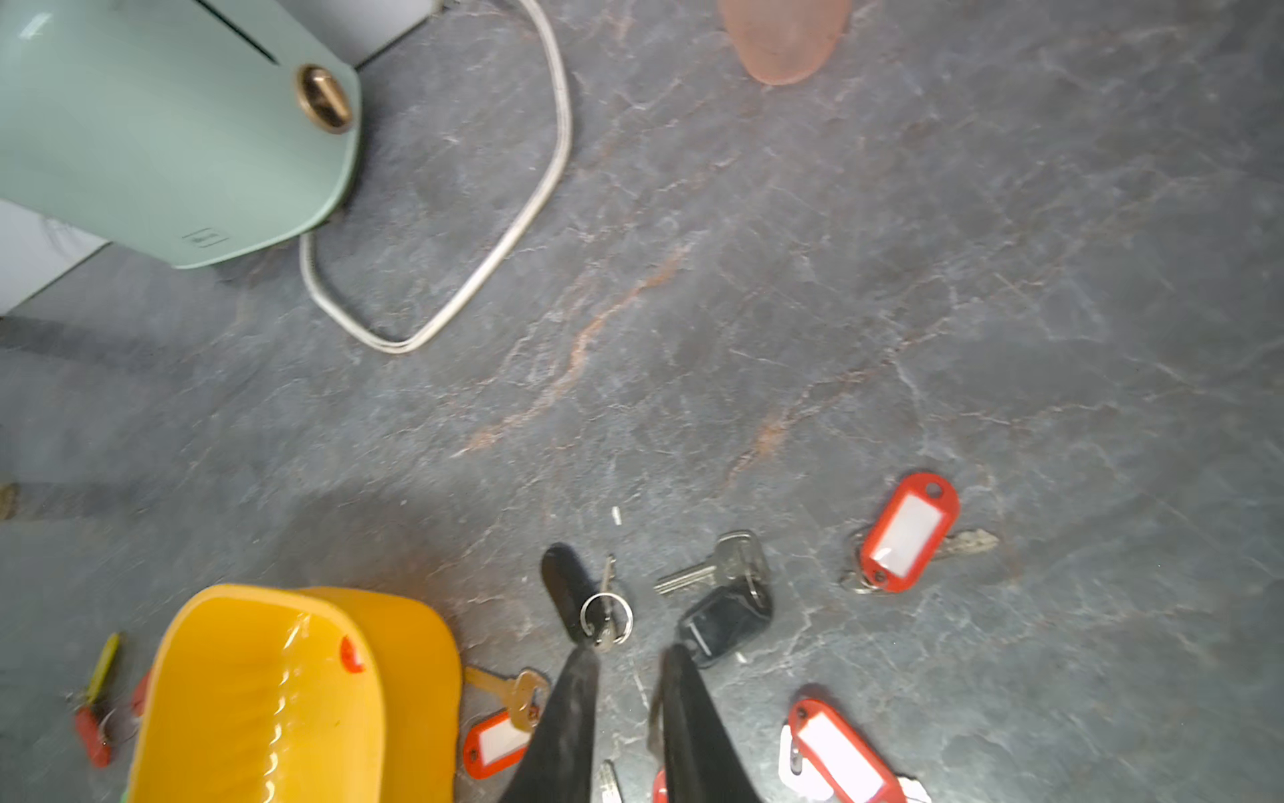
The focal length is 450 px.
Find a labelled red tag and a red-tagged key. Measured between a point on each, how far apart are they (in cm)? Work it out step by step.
Labelled red tag: pixel (497, 731), depth: about 23.2 cm
Red-tagged key: pixel (920, 514), depth: about 18.5 cm
Gap in the image plane: about 22.1 cm
Depth gap = 23.2 - 18.5 = 4.7 cm
Total distance = sqrt(gap in the image plane^2 + depth gap^2) = sqrt(22.1^2 + 4.7^2) = 22.6 cm
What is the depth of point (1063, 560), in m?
0.17
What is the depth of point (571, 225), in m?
0.28
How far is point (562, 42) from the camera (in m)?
0.30
